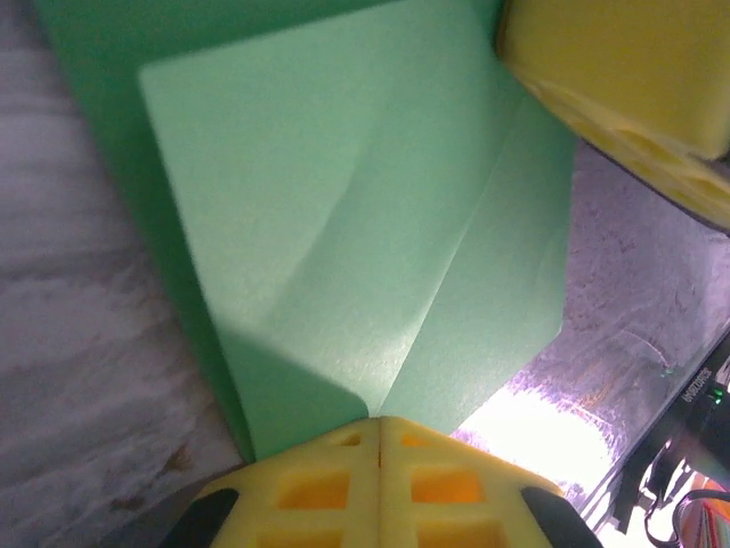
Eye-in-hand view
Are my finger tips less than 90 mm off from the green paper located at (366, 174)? yes
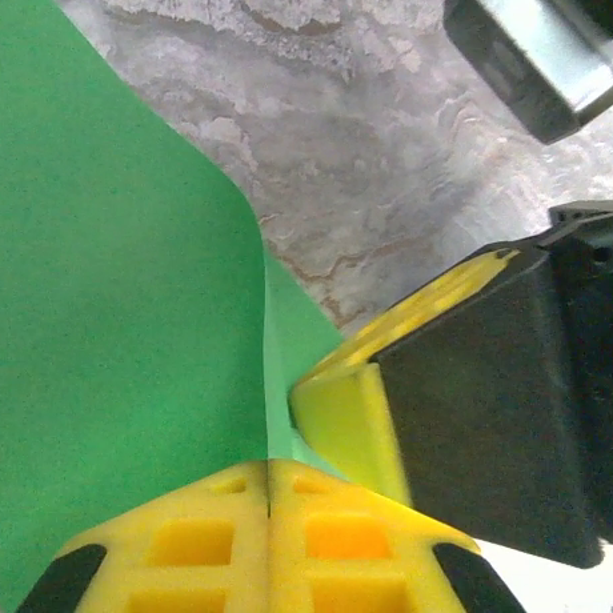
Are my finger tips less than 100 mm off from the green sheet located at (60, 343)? yes
